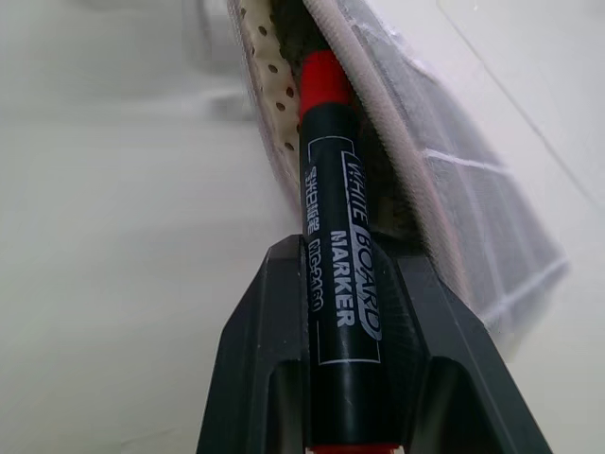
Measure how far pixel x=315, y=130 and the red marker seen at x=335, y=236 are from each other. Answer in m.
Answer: 0.033 metres
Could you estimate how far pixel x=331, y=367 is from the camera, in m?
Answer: 0.068 metres
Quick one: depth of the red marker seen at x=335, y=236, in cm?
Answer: 8.1 centimetres
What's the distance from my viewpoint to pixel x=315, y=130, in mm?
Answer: 99 millimetres
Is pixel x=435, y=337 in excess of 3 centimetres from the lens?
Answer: yes
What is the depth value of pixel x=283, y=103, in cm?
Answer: 11.9 centimetres
